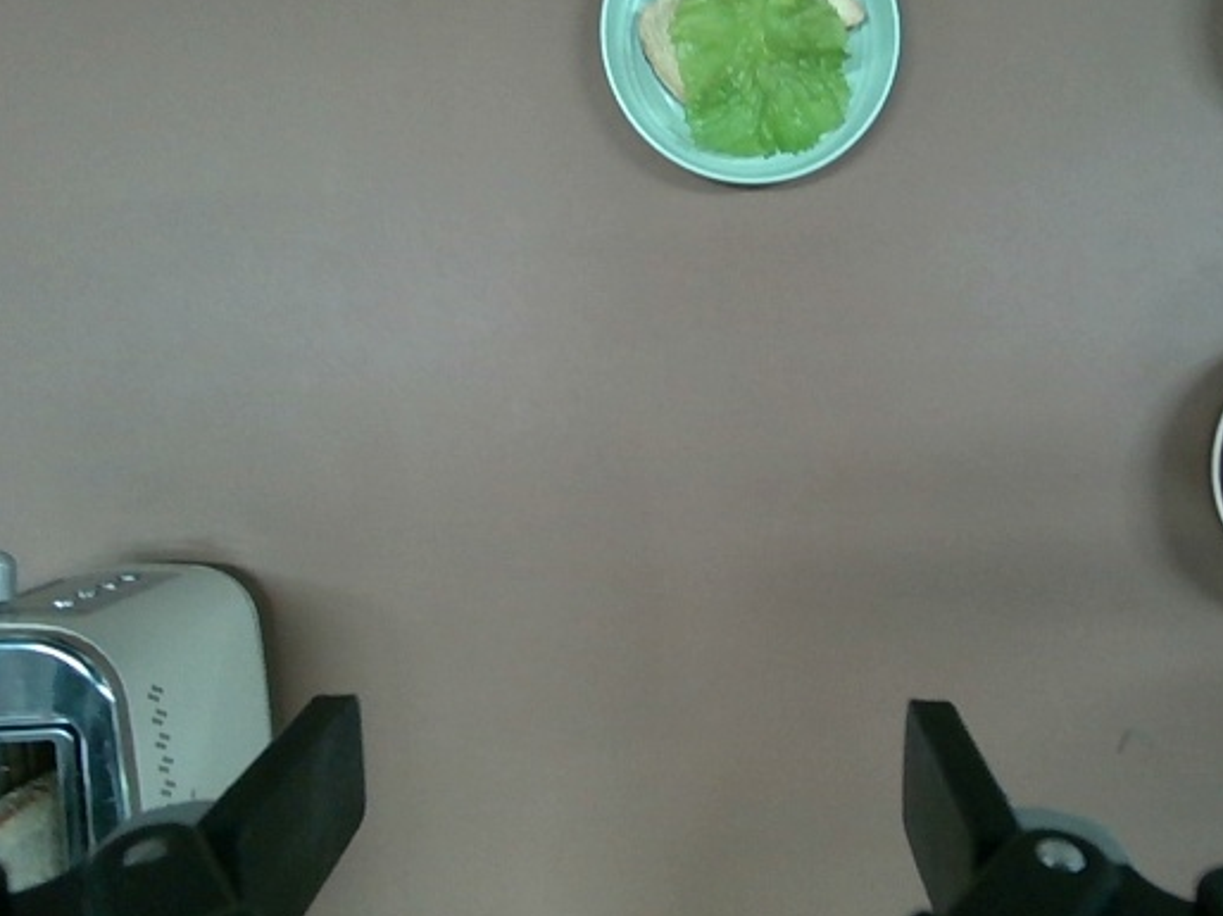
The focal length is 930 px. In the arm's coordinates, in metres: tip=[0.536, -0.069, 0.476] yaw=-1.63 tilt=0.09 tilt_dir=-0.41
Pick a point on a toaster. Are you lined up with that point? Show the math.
Toaster: at (72, 714)
Where the gripper would land: (656, 495)
Offset right in the picture ≈ -0.289 m
Offset up in the picture ≈ -0.087 m
Picture right, in the arm's axes = (cos(yaw), sin(yaw)) = (cos(-1.63), sin(-1.63)) = (-0.059, -0.998)
Picture up, in the arm's axes = (-sin(yaw), cos(yaw)) = (0.998, -0.059)
Move = offset right · picture right + offset up · picture up = -0.289 · (-0.059, -0.998) + (-0.087) · (0.998, -0.059) = (-0.070, 0.294) m
New position = tip + move = (0.536, -0.069) + (-0.070, 0.294) = (0.466, 0.225) m
Distance to move = √((-0.070)² + 0.294²) = 0.302 m
Lined up (within 0.02 m)? 0.302 ≥ 0.02, so no
